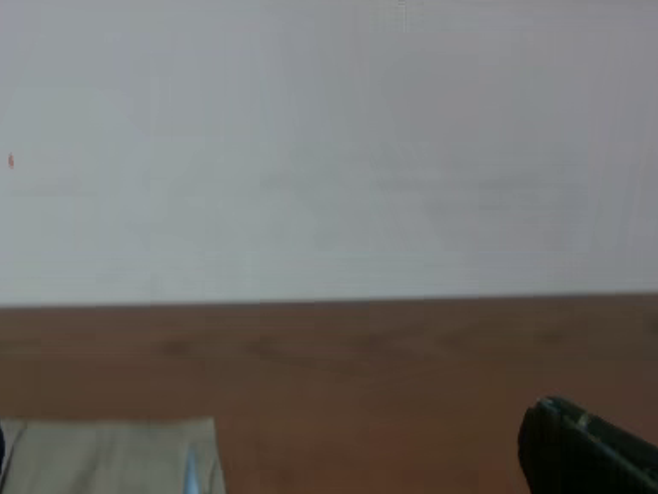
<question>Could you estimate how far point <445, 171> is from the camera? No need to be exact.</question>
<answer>Approximately 648mm.</answer>
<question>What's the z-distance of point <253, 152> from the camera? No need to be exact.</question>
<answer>Approximately 597mm.</answer>
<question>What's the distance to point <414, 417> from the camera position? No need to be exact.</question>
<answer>Approximately 470mm.</answer>
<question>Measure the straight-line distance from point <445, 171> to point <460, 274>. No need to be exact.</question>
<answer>Approximately 130mm.</answer>
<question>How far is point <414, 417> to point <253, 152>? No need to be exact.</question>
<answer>Approximately 312mm.</answer>
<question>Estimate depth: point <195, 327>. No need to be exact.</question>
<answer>Approximately 583mm.</answer>
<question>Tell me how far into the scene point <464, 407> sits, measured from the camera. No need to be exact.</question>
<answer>Approximately 489mm.</answer>
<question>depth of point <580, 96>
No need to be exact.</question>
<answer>Approximately 653mm.</answer>
